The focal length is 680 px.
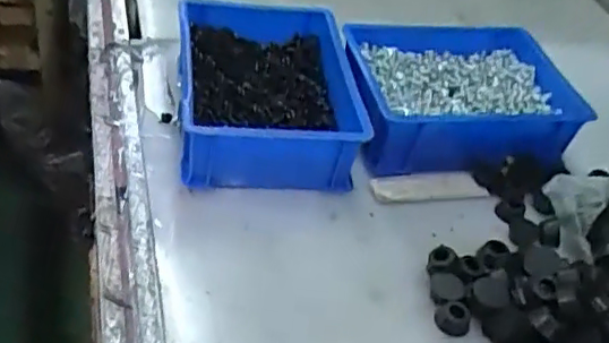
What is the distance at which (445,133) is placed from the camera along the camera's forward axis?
57.5 centimetres

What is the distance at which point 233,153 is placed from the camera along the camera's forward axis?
51.4 cm

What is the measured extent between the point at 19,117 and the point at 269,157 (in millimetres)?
986

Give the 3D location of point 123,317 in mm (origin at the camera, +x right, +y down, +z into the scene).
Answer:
(-119, 96, 434)

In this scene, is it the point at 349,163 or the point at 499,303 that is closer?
the point at 499,303

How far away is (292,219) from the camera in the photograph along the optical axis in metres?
0.52

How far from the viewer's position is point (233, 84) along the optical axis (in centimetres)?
58.8

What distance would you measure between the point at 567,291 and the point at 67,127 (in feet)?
3.79

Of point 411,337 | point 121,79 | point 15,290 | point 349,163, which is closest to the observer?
point 411,337

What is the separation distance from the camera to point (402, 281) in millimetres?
502

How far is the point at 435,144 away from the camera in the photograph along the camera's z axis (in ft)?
1.92

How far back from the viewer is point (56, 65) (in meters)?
1.33

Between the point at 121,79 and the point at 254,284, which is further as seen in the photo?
the point at 121,79

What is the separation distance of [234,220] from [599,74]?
48.6 cm

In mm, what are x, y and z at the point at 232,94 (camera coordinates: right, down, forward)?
(-62, -66, 580)

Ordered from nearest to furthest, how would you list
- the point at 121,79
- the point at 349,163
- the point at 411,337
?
the point at 411,337 → the point at 349,163 → the point at 121,79

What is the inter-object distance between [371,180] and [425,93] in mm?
124

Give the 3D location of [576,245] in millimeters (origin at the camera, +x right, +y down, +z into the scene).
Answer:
(213, 58, 545)

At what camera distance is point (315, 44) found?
0.63 metres

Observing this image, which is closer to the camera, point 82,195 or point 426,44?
point 426,44

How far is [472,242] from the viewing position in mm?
552

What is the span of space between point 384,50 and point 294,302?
282 mm

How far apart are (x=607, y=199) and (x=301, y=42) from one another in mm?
295
